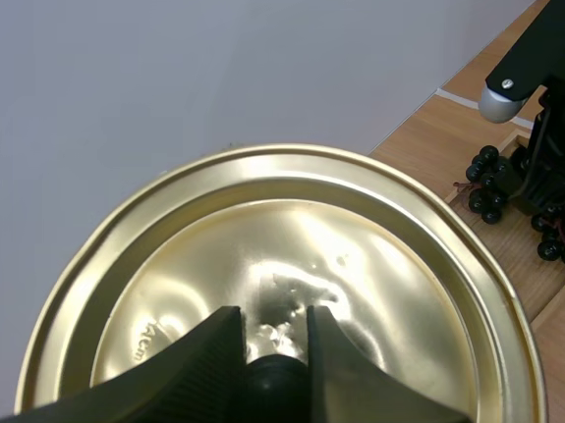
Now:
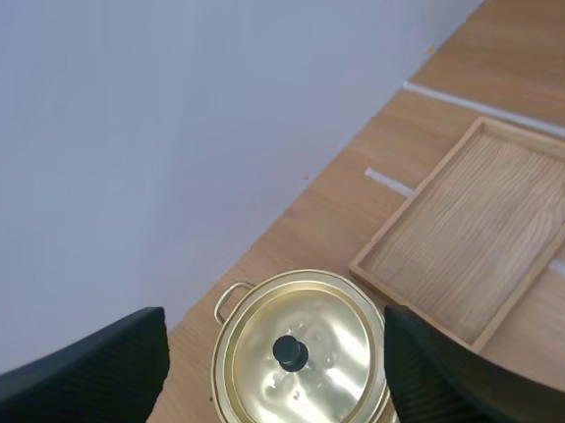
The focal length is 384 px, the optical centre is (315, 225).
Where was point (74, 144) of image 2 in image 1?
[109, 132]
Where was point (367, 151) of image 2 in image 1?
[395, 157]
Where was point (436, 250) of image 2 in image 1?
hidden
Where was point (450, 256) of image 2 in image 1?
hidden
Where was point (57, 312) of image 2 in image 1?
hidden
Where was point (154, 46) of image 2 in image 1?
[195, 38]
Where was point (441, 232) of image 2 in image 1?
hidden
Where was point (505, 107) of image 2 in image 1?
hidden
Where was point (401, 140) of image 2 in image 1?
[431, 148]
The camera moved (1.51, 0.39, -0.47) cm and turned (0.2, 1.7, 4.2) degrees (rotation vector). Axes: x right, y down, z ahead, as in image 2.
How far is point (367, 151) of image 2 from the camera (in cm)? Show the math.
In image 1: (395, 157)
Lens distortion: small
Without the rotation = (395, 157) rotated by (-0.2, -1.7, -4.2) degrees = (378, 154)
Shift in x = 378 - 367 = 11 px
Pixels from centre = 378 - 315 = 63 px
Depth = (focal length · move right - pixels from centre · move ahead) / shift = (384 · 1.51 - 63 · (-0.47)) / 11 = (579.84 - (-29.61)) / 11 = 609.45 / 11 = 55.4 cm
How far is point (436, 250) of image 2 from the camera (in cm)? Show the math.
In image 1: hidden, so can't triangulate
Depth by eye ≈ 42.6 cm
